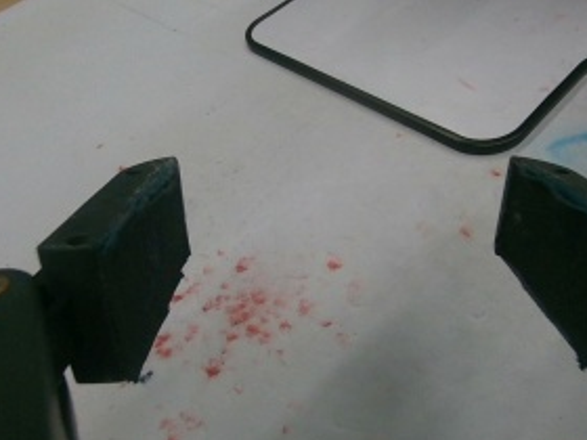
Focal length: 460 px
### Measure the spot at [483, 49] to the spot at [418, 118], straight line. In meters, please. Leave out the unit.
0.053

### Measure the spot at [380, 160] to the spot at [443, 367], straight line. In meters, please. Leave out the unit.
0.083

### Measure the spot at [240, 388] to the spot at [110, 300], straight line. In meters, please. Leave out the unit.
0.069

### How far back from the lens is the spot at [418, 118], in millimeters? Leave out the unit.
181

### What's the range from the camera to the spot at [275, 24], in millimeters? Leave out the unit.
248

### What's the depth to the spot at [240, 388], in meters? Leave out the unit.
0.135

